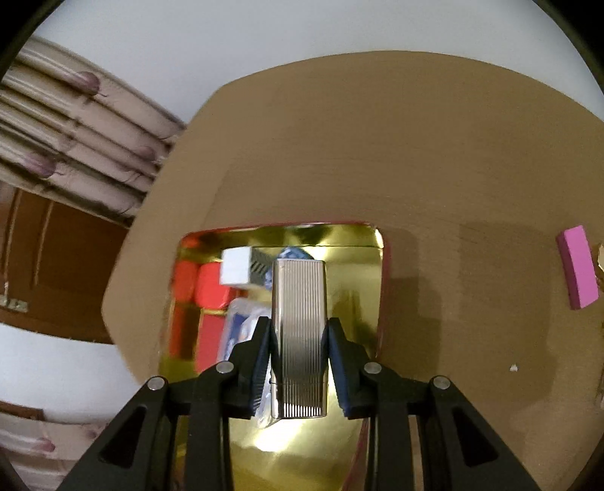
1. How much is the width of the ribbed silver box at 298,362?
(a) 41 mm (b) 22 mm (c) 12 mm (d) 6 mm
(b) 22 mm
